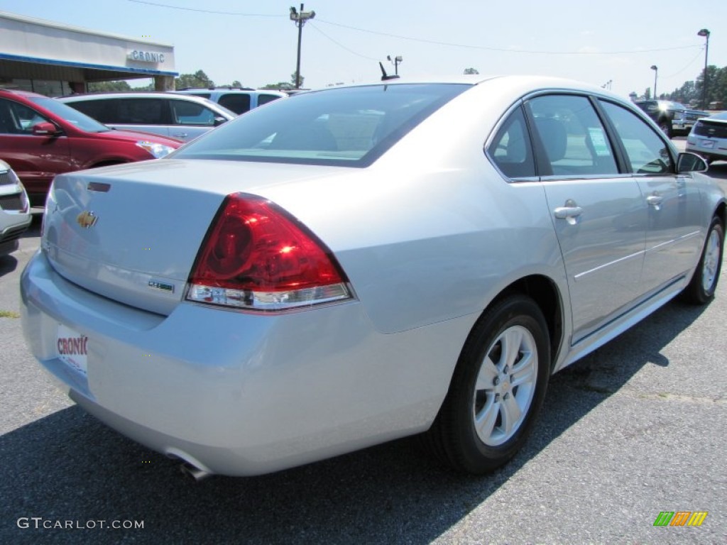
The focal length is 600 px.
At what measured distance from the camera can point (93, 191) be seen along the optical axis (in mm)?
2133

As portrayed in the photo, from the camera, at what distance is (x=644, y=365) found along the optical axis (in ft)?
11.7

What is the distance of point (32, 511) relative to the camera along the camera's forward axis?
2166mm

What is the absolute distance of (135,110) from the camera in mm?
10297

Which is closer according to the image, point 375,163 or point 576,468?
point 375,163

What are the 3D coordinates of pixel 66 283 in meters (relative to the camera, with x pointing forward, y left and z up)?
(2.22, 1.10, -0.04)

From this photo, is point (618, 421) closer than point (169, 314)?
No

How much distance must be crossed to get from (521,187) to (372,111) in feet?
2.37

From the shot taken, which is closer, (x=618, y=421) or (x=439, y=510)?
(x=439, y=510)

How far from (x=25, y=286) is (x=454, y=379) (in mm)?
1718

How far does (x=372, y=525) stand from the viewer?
2.11m

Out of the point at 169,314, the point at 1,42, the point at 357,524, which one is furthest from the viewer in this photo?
the point at 1,42

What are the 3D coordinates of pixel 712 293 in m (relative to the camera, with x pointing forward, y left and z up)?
(4.85, -2.83, -0.17)

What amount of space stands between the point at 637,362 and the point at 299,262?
2.71 m

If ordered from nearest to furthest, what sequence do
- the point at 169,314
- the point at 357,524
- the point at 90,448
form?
1. the point at 169,314
2. the point at 357,524
3. the point at 90,448

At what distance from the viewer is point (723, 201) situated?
458cm

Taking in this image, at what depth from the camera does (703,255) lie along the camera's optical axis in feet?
14.5

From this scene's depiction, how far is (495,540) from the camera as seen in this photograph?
204cm

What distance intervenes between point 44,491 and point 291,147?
1.65 metres

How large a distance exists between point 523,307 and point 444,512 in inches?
32.4

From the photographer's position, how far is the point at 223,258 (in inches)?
67.3

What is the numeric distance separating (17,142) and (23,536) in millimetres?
7084

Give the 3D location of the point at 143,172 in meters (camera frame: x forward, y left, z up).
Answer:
(2.15, 0.79, 0.36)
